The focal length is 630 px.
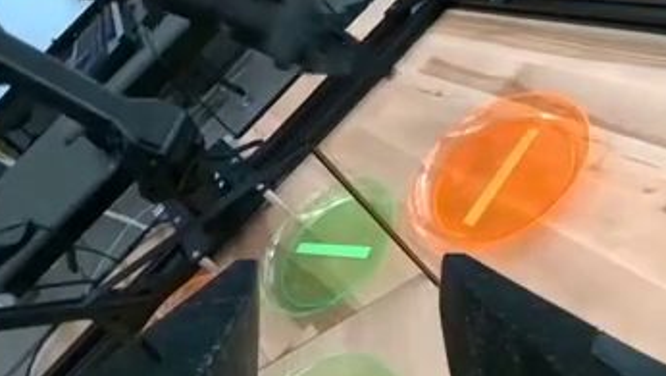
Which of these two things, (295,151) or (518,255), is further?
(295,151)

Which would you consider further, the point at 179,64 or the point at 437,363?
the point at 179,64

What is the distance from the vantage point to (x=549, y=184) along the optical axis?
0.488 m

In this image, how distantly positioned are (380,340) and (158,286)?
1.269 feet

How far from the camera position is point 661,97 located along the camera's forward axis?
1.563ft

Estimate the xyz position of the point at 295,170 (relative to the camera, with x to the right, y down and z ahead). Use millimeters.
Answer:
(-46, -21, 754)

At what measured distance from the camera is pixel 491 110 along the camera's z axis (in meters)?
0.590

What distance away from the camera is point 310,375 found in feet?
1.473

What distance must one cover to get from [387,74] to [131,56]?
49.6cm

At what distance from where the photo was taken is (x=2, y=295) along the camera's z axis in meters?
0.997

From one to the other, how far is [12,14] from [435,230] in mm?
3131

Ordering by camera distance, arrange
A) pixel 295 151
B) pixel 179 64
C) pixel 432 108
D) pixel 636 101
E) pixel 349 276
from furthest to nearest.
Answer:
pixel 179 64 → pixel 295 151 → pixel 432 108 → pixel 349 276 → pixel 636 101

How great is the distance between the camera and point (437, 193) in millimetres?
560

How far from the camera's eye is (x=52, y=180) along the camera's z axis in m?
1.186

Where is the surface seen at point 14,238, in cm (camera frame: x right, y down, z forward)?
(-53.6, 8.4, 101.5)

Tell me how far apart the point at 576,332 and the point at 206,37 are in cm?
101.1

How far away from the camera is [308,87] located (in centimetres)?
86.9

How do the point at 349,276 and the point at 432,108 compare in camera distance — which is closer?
the point at 349,276

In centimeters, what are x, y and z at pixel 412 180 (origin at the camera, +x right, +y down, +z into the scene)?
(7.5, -0.8, 59.8)

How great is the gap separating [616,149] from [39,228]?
90.8cm

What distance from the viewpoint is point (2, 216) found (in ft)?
4.022

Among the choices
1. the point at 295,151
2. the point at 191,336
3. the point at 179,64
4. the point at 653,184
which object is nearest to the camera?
the point at 191,336

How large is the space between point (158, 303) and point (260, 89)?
9.307ft
